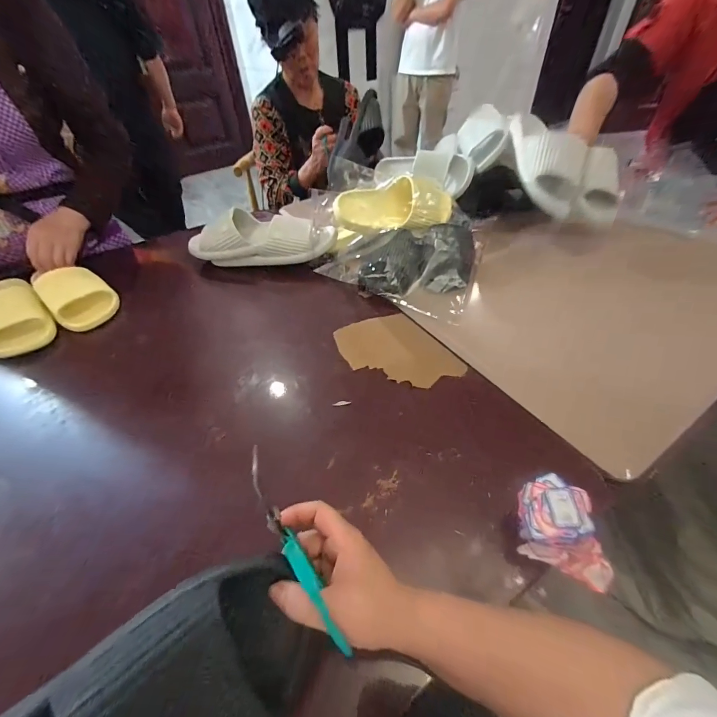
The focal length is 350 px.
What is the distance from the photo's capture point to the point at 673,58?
2.483 feet

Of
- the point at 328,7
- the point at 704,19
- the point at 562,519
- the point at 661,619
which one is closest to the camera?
the point at 562,519

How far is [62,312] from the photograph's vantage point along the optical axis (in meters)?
0.58

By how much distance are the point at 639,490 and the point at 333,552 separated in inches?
37.01

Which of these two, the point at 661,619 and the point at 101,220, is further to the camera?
the point at 661,619

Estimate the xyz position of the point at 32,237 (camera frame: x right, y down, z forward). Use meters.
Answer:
(-0.587, -0.218, 0.621)

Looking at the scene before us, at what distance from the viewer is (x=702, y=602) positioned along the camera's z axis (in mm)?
768

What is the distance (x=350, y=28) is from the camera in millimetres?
2108

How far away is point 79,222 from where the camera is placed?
2.186ft

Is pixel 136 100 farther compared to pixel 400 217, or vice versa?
pixel 136 100

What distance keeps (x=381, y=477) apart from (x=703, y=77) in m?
1.07

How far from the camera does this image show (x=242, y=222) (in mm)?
718

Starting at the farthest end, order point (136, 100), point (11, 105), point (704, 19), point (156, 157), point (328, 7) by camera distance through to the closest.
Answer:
1. point (328, 7)
2. point (156, 157)
3. point (136, 100)
4. point (704, 19)
5. point (11, 105)

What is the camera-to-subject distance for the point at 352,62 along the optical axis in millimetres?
2245

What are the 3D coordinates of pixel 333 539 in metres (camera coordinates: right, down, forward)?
(-0.019, 0.142, 0.270)

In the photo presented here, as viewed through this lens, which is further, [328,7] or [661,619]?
[328,7]

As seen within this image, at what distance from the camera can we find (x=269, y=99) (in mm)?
1020

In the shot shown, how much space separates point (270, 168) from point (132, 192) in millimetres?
982

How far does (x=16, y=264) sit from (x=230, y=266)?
1.356 feet

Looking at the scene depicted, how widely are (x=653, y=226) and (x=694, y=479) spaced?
56.6cm

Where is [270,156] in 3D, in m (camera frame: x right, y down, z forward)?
(-0.271, -0.620, 1.059)

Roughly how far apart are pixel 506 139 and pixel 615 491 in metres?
0.90

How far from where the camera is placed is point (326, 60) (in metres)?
2.15
